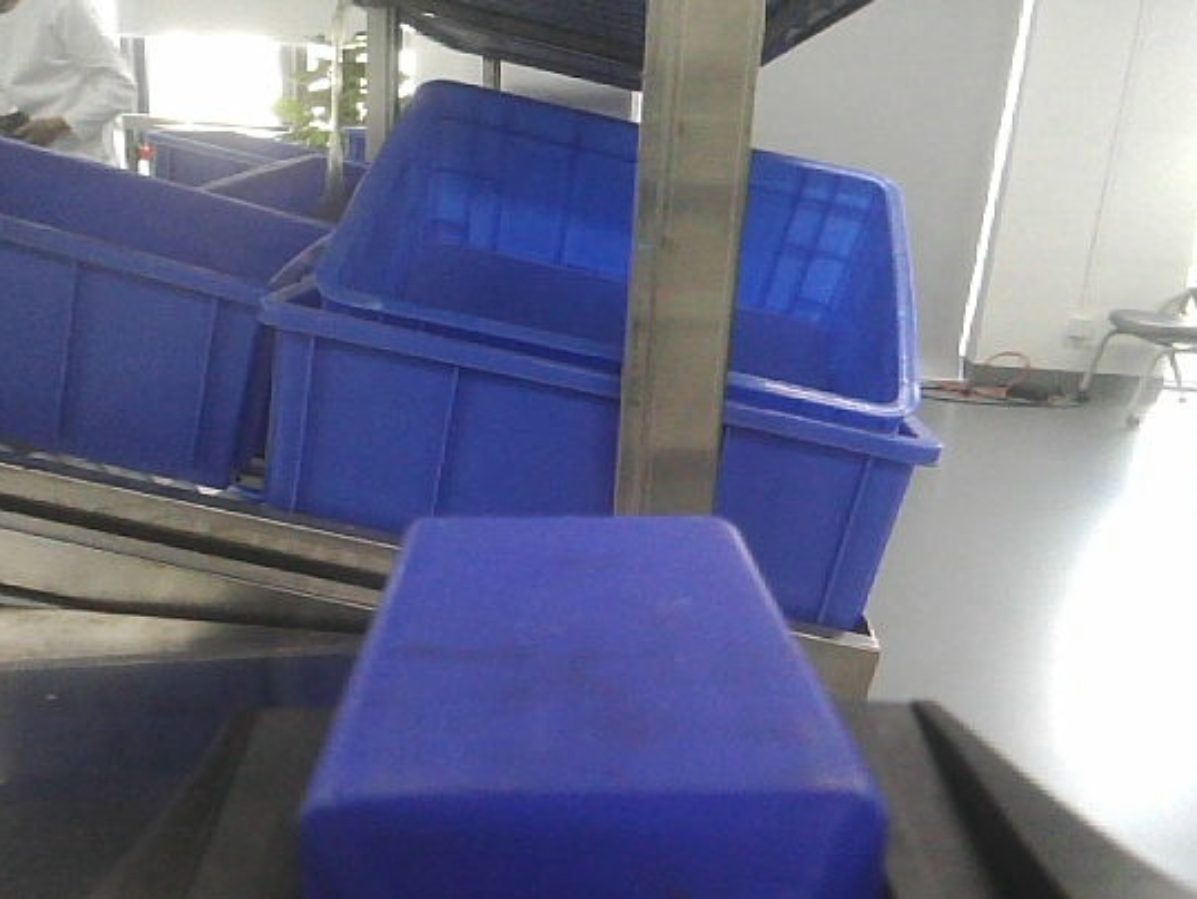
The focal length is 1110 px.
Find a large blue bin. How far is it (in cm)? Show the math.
Pixel: (592, 826)
Opposite edges: (312, 783), (873, 783)
Span in the image = 873 − 312 = 561 px
True span ≈ 3.7 cm
Distance from the camera = focal length × true span / span in the image = 1110 × 3.7 / 561 = 7.3 cm
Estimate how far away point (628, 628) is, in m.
0.092
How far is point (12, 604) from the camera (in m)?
0.748
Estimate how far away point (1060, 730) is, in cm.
210.1
